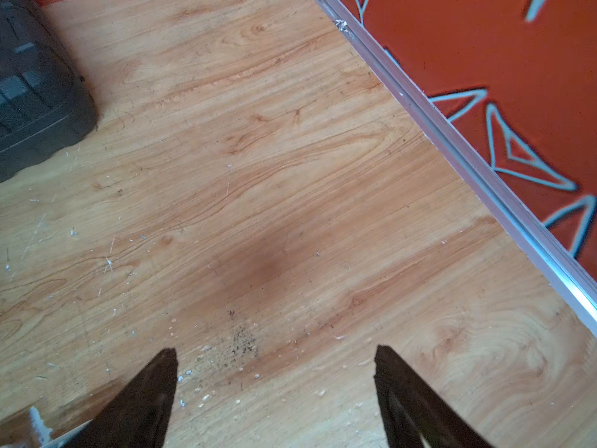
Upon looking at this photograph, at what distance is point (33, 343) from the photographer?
16.8 centimetres

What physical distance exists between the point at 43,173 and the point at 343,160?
27.8 cm

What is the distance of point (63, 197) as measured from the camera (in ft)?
0.669

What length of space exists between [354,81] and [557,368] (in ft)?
0.931

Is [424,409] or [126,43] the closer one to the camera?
[424,409]

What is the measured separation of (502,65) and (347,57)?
15.2cm

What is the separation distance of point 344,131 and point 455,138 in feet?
0.553

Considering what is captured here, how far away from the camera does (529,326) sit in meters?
0.209

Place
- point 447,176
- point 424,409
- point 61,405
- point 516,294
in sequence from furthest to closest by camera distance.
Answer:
point 447,176 > point 516,294 > point 61,405 > point 424,409

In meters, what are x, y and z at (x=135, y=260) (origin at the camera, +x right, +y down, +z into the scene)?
(-0.133, 0.028, 0.194)

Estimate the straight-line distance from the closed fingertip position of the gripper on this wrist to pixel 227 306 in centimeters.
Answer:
10.6

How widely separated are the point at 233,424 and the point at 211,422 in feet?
0.048

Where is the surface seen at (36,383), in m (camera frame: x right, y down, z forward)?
(-0.183, 0.103, 0.161)

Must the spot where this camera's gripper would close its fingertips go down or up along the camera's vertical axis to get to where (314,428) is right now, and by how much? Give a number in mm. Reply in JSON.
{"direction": "down", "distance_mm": 79}

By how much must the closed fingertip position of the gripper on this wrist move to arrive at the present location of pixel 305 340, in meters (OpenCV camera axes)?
(0.012, 0.031, 0.093)

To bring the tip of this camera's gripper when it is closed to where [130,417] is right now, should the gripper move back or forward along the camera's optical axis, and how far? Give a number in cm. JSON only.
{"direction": "back", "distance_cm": 3.2}

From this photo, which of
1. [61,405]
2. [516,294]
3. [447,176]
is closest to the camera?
[61,405]

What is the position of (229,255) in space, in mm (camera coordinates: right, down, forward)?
(-58, 24, 203)

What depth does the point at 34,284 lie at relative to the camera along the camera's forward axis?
180 millimetres

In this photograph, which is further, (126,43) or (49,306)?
(126,43)

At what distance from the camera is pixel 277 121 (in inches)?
9.87

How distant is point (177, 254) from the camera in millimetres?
199

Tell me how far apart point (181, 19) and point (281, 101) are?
0.169m

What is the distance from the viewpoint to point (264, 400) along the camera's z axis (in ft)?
0.569

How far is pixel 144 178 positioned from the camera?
0.712 feet

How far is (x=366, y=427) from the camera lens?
17.5cm

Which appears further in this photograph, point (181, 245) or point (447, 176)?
point (447, 176)
